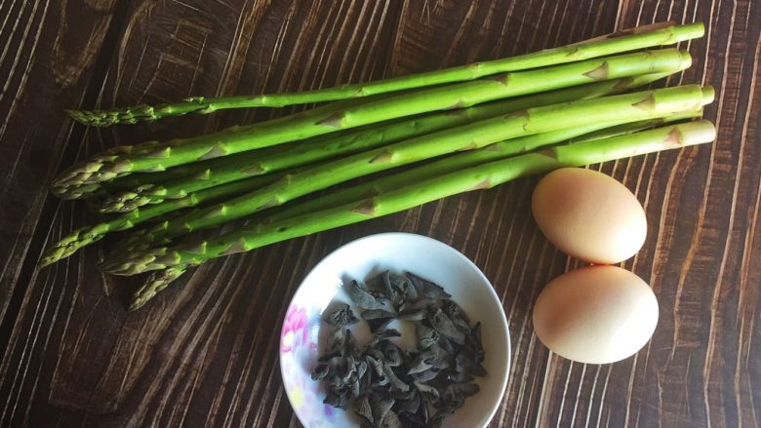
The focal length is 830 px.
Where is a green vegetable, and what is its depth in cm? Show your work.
Pixel: (371, 113)
Endpoints: (54, 186), (688, 55)
Size in the image = sqrt((688 - 54)^2 + (186 - 55)^2) = 647 px
Physical size: about 29.0 cm
Depth = focal length * physical size / size in the image = 830 * 29.0 / 647 = 37.2 cm
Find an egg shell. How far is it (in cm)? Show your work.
Pixel: (595, 314)
Endpoints: (534, 319), (657, 310)
Size in the image = sqrt((657 - 534)^2 + (319 - 310)^2) = 123 px
Physical size: about 5.4 cm
Depth = focal length * physical size / size in the image = 830 * 5.4 / 123 = 36.4 cm
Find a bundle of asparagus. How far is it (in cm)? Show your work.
Pixel: (377, 139)
Endpoints: (40, 261), (708, 91)
Size in the image = sqrt((708 - 40)^2 + (261 - 91)^2) = 689 px
Physical size: about 31.4 cm
Depth = focal length * physical size / size in the image = 830 * 31.4 / 689 = 37.8 cm
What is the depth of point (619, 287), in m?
0.365
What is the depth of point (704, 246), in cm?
40.0
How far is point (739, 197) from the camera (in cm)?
40.2
